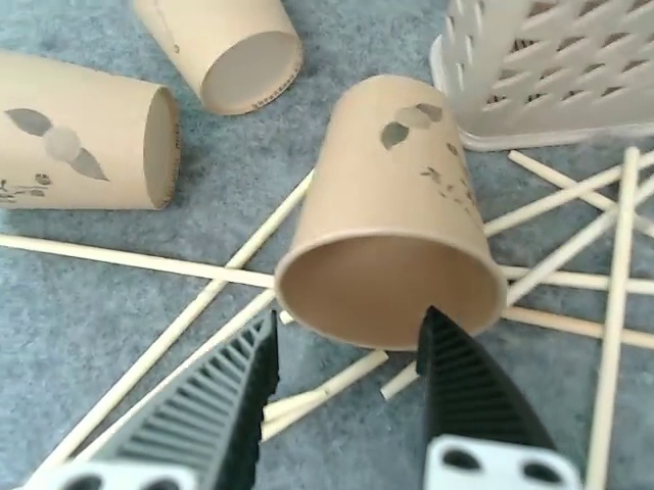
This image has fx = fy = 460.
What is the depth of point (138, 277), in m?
0.194
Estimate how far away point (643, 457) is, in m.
0.163
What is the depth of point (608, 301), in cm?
17.4
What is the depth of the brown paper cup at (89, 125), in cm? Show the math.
Real size: about 5.0 cm
Edges: (88, 207), (90, 69)
Size in the image = sqrt((90 - 88)^2 + (207 - 69)^2) = 138 px
Distance = focal length * real size / size in the image = 460 * 5.0 / 138 = 16.7 cm
